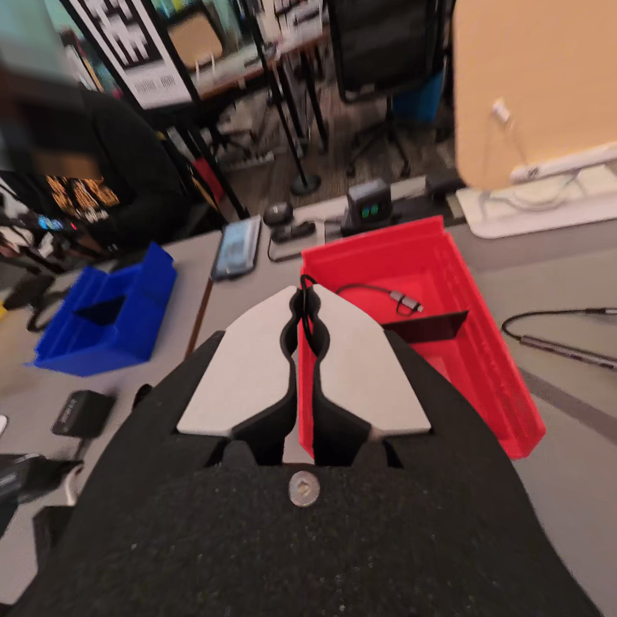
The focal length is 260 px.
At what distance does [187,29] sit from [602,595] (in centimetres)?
293.8

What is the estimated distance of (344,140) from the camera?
218.2cm

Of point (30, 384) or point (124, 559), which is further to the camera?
point (30, 384)

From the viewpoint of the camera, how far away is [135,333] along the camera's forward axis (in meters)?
0.530

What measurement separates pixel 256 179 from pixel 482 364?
2.428 metres

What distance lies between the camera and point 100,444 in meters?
0.473

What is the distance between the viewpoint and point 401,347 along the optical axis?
87 mm

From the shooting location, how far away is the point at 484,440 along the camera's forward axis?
61 millimetres

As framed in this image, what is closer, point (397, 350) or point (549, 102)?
point (397, 350)

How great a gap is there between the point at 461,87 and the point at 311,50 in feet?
12.676

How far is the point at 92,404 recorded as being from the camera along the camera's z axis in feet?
1.570

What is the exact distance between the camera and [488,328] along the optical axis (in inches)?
10.69

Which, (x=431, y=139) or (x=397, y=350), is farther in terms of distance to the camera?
(x=431, y=139)

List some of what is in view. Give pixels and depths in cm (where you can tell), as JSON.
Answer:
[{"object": "black divider", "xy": [424, 328], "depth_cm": 34.3}, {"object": "thin black cable", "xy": [306, 317]}, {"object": "slim grey hub", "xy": [564, 350], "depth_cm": 31.4}, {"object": "grey table", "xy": [567, 500], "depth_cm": 25.3}, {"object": "short grey adapter cable", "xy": [405, 299]}, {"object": "red bin", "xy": [474, 300], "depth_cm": 29.6}]

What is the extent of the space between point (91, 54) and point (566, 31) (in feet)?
20.608

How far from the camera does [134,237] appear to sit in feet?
2.795

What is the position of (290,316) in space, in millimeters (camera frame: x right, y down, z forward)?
(-7, 3, 103)

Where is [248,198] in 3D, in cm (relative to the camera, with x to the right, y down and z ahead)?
(-50.1, -91.6, 215.4)
